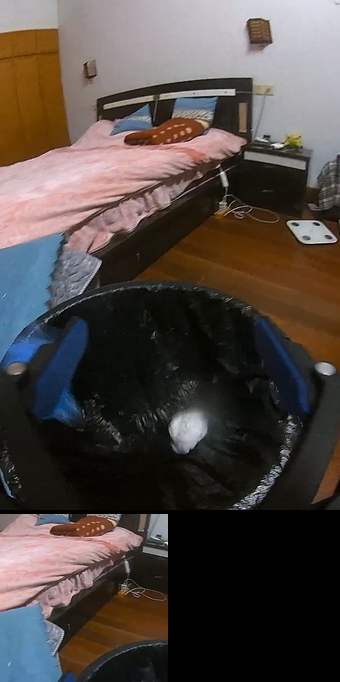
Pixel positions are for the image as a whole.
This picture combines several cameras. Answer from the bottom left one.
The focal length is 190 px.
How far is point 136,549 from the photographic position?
181.8cm

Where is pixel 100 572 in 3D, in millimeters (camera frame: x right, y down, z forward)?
(114, -181, 1348)

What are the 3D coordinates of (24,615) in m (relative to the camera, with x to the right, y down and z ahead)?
(-0.155, 0.041, 0.475)

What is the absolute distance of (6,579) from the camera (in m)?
0.740

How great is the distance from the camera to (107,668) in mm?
301

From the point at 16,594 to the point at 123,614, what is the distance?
898mm

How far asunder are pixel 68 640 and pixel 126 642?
0.355 meters

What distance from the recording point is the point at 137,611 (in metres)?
1.467

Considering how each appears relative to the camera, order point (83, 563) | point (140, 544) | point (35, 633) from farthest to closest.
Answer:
point (140, 544) > point (83, 563) > point (35, 633)

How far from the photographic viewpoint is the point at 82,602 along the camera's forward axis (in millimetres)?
1167

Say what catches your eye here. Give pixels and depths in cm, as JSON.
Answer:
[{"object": "pink-covered bed", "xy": [11, 564], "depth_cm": 82.2}, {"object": "dark nightstand", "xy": [167, 564], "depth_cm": 165.2}, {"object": "black-lined trash bin", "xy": [167, 648], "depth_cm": 33.5}]

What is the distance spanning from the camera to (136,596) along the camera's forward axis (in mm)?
1700

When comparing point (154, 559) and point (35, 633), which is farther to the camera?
point (154, 559)

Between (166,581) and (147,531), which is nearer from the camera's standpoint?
(166,581)

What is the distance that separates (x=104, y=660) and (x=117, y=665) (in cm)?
2.8

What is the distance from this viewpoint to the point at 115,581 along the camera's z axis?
1607 millimetres

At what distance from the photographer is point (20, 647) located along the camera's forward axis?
367 mm

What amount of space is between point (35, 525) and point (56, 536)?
2.428 ft
